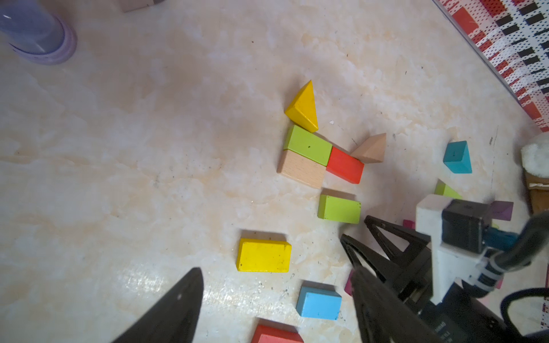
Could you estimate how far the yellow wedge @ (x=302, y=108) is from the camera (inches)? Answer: about 8.8 in
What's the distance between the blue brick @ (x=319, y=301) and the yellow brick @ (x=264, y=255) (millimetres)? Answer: about 98 mm
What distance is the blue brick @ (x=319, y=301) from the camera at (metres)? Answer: about 0.244 m
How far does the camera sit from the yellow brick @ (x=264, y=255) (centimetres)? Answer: about 21.7 cm
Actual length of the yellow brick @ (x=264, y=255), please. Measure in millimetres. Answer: about 62 mm
